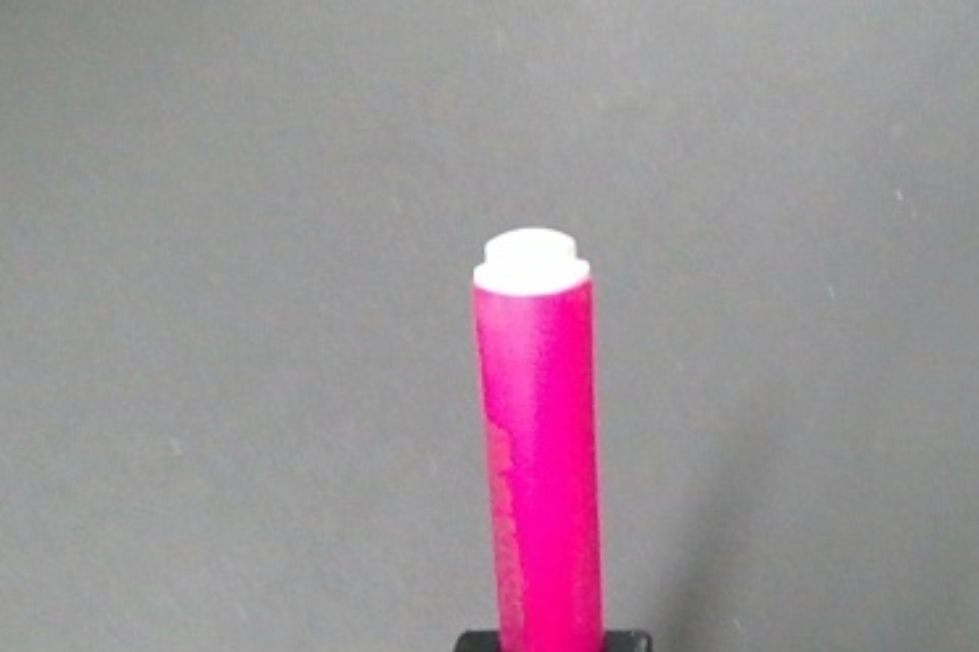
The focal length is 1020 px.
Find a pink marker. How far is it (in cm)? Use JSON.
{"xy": [535, 277], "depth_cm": 12.1}
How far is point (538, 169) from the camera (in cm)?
35.0
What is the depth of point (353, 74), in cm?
35.6
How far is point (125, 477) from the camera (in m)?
0.291
